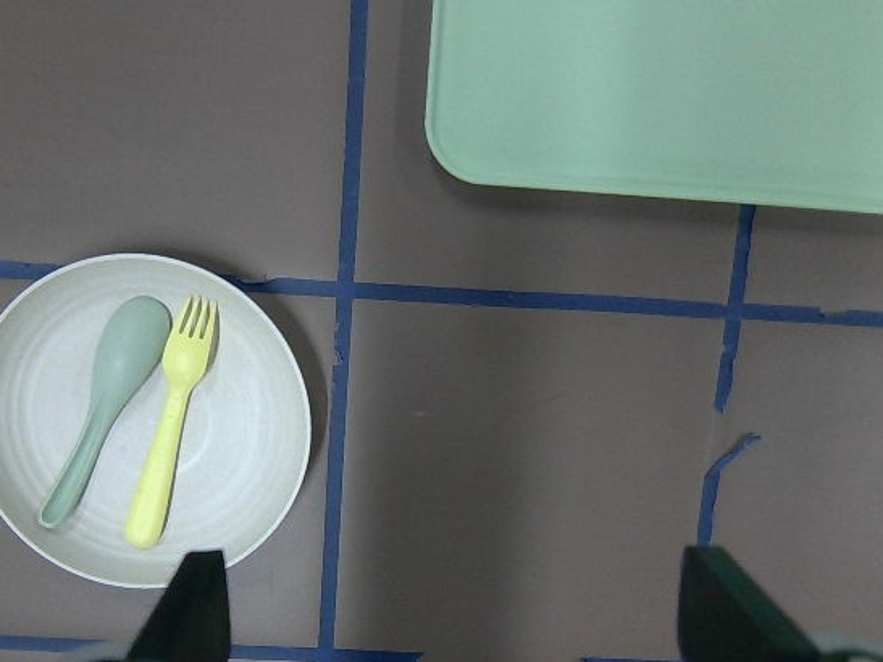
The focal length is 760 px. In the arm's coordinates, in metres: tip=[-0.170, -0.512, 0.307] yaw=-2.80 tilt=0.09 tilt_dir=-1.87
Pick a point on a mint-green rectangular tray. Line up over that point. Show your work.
Mint-green rectangular tray: at (719, 100)
Spot straight below the gripper: (401, 380)
Error right in the image ≈ 0.186 m
Error up in the image ≈ 0.162 m
Image right, in the arm's axes = (cos(yaw), sin(yaw)) = (cos(-2.80), sin(-2.80)) = (-0.942, -0.335)
Image up, in the arm's axes = (-sin(yaw), cos(yaw)) = (0.335, -0.942)
Move = error right × image right + error up × image up = 0.186 × (-0.942, -0.335) + 0.162 × (0.335, -0.942) = (-0.121, -0.215) m
Target = tip + move = (-0.170, -0.512) + (-0.121, -0.215) = (-0.291, -0.727) m
Length of the move = √((-0.121)² + (-0.215)²) = 0.247 m
Lined up to begin with (within 0.02 m)? 0.247 ≥ 0.02, so no
